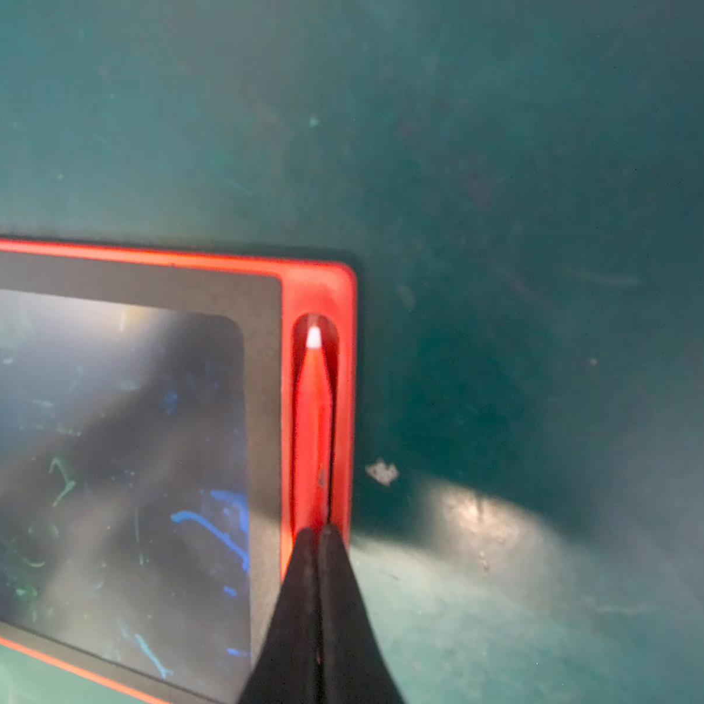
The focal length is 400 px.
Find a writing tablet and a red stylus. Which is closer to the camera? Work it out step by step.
Writing tablet: at (29, 406), depth ≈ 11.2 cm
Red stylus: at (314, 387), depth ≈ 8.2 cm
Depths: 8.2 < 11.2
Closer to the camera: red stylus
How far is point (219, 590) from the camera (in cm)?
11.1
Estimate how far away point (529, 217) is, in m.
0.07
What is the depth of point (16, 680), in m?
0.16
